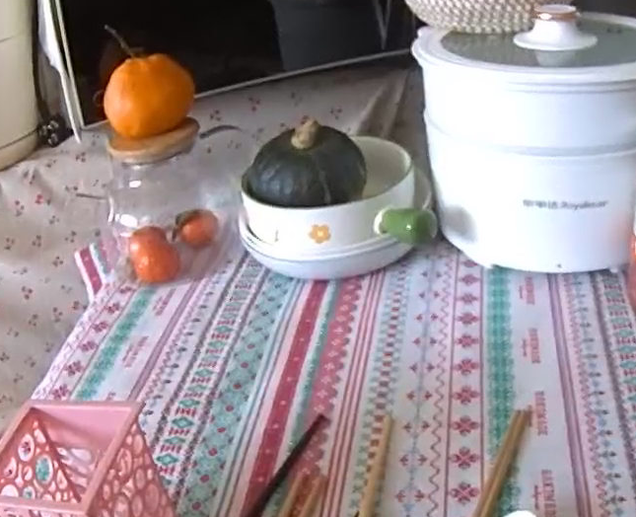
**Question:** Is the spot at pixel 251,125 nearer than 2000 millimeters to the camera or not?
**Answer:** yes

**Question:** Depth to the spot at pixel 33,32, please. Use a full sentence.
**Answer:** The picture puts the spot at pixel 33,32 at a depth of 789 millimeters.

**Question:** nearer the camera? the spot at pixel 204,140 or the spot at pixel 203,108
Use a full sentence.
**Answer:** Between the spot at pixel 204,140 and the spot at pixel 203,108, the one more in the foreground is the spot at pixel 204,140.

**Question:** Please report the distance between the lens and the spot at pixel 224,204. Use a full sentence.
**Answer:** From the lens, the spot at pixel 224,204 is about 714 millimeters away.

